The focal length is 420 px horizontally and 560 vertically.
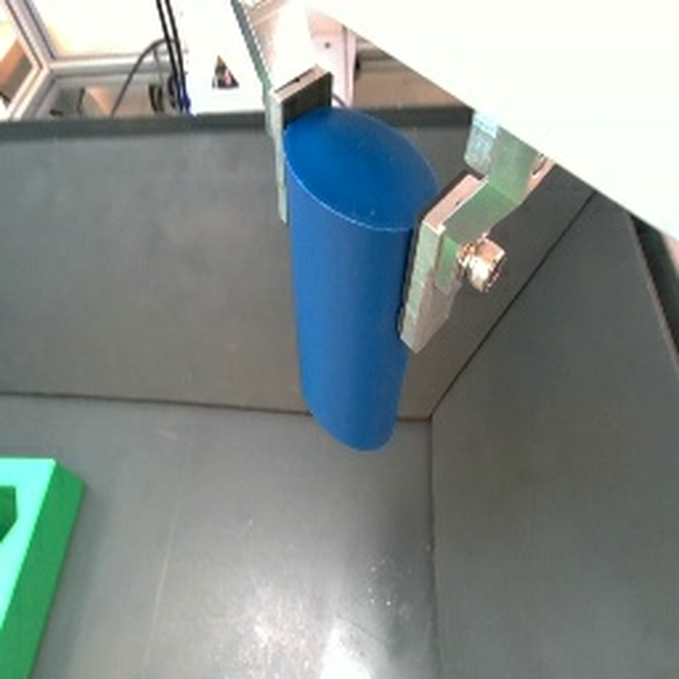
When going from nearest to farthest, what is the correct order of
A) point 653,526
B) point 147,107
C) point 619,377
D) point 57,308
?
point 653,526 < point 619,377 < point 57,308 < point 147,107

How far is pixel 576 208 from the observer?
357mm

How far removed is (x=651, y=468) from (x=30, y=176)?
1.866 ft

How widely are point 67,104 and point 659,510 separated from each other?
3.582ft

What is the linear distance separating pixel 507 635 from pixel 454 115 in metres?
0.319

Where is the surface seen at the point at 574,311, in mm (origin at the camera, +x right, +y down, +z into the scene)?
(195, -19, 332)

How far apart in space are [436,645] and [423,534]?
6.8cm

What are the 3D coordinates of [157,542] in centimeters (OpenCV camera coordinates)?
(-16.7, 14.5, 39.8)

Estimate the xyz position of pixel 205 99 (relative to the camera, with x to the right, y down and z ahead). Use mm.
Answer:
(-161, -234, 529)

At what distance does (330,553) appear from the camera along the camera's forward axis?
1.245 feet

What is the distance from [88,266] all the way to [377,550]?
1.195 feet

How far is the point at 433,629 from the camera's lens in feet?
1.133

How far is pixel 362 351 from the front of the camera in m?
0.147

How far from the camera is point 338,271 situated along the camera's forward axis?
0.127 meters

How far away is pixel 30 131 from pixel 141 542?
1.085 feet

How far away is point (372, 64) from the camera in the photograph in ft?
2.342

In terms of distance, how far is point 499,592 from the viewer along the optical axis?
30.6 cm

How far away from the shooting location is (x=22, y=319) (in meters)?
0.458

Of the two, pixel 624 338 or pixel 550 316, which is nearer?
pixel 624 338

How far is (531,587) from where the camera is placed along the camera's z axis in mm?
291

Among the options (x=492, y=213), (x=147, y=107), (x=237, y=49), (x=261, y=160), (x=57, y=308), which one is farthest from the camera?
(x=147, y=107)

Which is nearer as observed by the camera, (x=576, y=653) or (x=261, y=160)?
(x=576, y=653)

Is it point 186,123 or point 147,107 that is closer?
point 186,123
